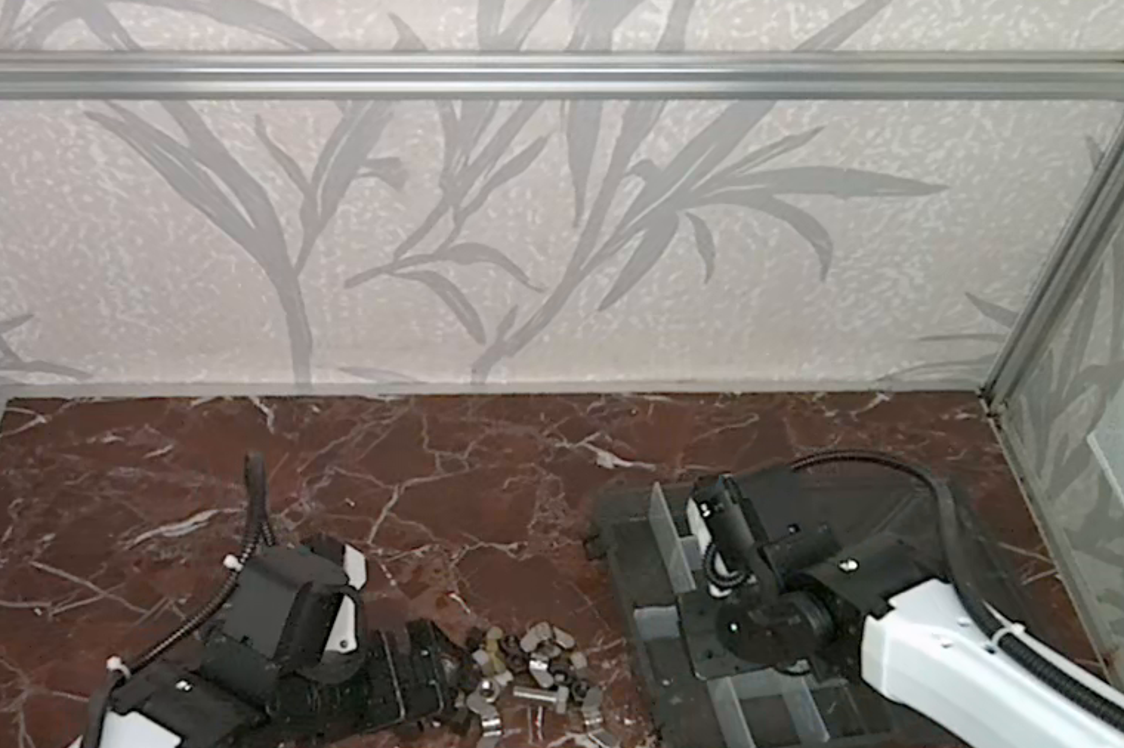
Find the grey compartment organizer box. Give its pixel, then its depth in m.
(716, 707), 0.984 m
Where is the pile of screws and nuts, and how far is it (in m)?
(539, 670), 1.001 m
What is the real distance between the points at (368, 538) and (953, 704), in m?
0.649
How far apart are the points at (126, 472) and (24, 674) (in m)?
0.255
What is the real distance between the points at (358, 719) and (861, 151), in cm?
74.1
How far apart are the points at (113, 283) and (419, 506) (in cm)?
40.8
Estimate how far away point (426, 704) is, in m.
0.748
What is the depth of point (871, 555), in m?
0.630
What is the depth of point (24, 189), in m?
1.075
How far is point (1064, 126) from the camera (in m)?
1.036
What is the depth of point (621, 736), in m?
0.972
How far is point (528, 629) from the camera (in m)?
1.037
